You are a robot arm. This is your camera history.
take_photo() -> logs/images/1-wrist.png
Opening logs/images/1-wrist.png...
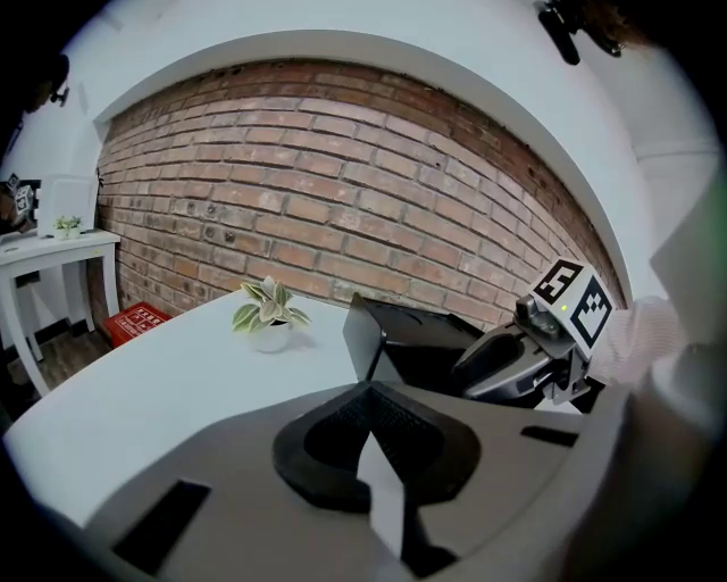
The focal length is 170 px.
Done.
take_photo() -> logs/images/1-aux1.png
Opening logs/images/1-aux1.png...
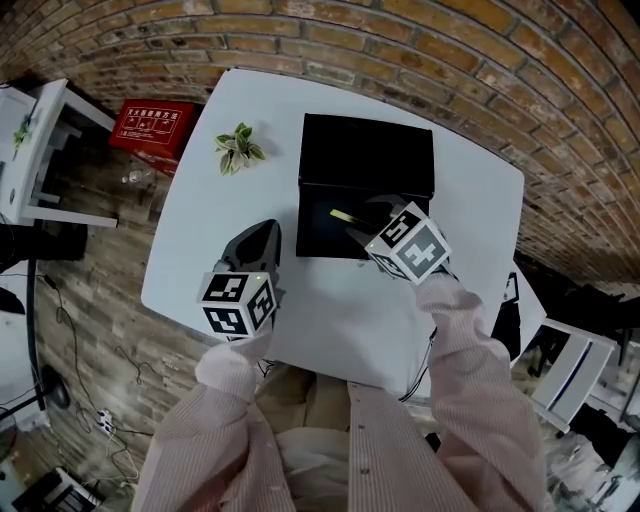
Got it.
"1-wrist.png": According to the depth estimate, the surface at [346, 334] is 29.1 centimeters from the camera.
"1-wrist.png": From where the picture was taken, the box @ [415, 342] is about 19.6 centimeters away.
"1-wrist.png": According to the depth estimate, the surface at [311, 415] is 6.8 centimeters from the camera.
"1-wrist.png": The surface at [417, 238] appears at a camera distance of 41.3 centimeters.
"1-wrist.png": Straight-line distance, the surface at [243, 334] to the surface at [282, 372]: 9.1 centimeters.
